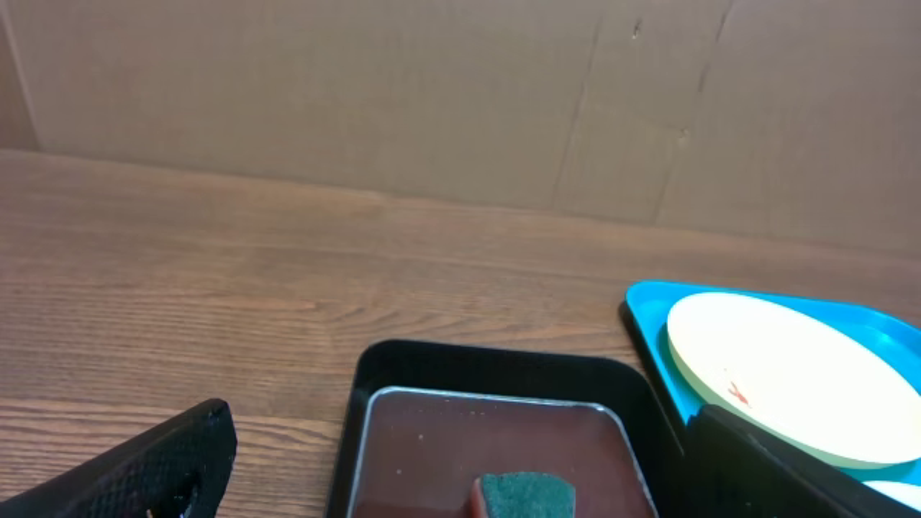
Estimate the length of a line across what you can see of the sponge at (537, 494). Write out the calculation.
True span: about 5.3 cm
Opposite edges: (471, 494), (574, 494)
Apparent span = 574 - 471 = 103 px
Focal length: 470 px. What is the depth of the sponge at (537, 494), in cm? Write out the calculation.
Depth = focal length * true span / apparent span = 470 * 5.3 / 103 = 24.2 cm
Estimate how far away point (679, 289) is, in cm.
48.1
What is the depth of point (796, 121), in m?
0.589
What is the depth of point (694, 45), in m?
0.542
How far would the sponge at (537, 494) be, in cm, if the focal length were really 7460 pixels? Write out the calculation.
Depth = focal length * true span / apparent span = 7460 * 5.3 / 103 = 383.9 cm
